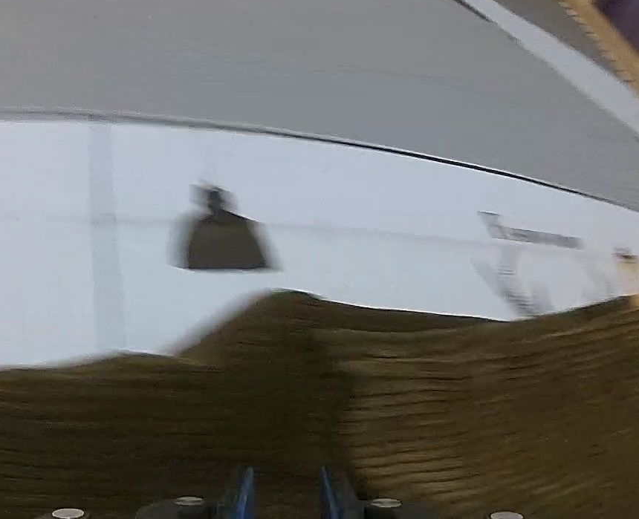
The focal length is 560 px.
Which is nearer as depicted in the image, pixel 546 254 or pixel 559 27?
pixel 546 254

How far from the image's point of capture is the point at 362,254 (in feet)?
1.08

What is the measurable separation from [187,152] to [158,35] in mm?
132

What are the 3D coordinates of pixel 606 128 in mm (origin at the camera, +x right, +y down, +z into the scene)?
(418, -206, 720)

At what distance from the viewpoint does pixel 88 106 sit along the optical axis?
31.2 cm

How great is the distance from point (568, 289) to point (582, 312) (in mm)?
119

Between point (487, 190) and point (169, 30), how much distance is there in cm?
28.4

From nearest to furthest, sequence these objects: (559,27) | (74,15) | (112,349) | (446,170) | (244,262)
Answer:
(112,349)
(244,262)
(74,15)
(446,170)
(559,27)

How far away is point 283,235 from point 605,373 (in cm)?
20.5

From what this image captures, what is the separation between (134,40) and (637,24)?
54.26 inches

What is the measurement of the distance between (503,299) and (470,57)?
1.199ft

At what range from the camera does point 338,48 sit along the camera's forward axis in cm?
48.0

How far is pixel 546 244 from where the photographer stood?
1.458 feet

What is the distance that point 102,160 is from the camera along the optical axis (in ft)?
0.95

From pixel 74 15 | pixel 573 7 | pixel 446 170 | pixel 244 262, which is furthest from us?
pixel 573 7

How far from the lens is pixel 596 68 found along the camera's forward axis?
878 millimetres

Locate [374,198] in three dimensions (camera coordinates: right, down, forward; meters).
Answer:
(0.037, -0.041, 0.368)

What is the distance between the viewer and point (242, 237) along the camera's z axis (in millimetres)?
299

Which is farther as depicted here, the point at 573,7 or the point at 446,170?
the point at 573,7

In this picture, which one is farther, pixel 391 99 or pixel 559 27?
pixel 559 27

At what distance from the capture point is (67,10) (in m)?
0.36

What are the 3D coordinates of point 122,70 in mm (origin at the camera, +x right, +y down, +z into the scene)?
(-130, -132, 344)

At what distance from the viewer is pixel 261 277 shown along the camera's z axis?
287 mm
